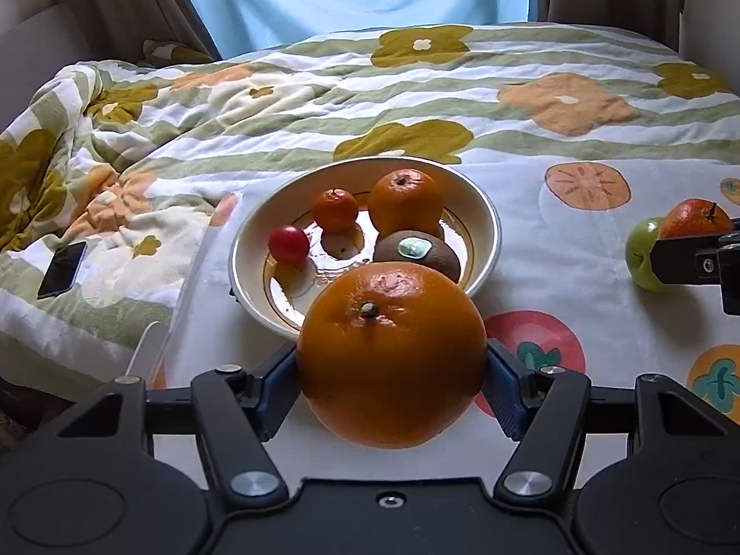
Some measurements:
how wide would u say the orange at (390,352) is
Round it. around 0.05 m
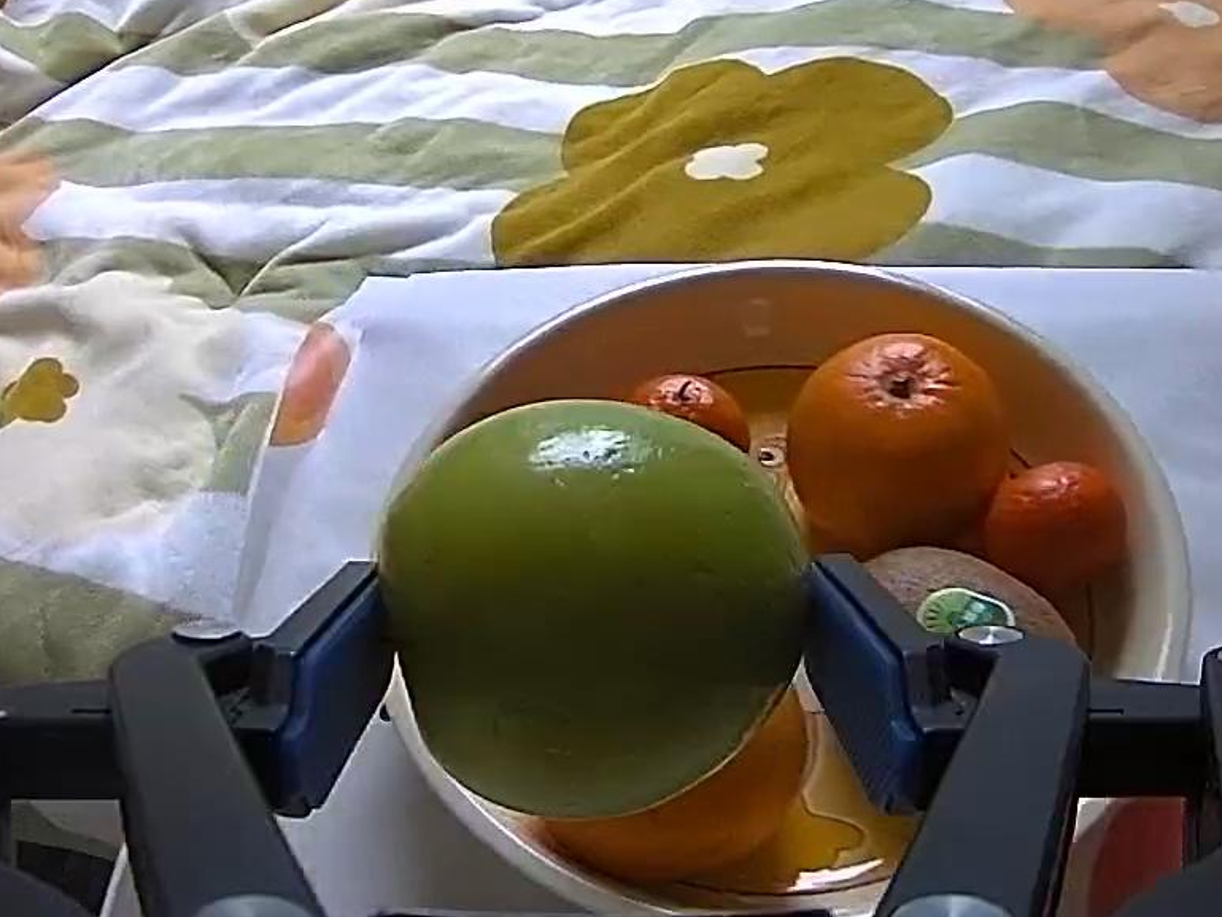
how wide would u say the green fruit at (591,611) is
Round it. around 0.05 m
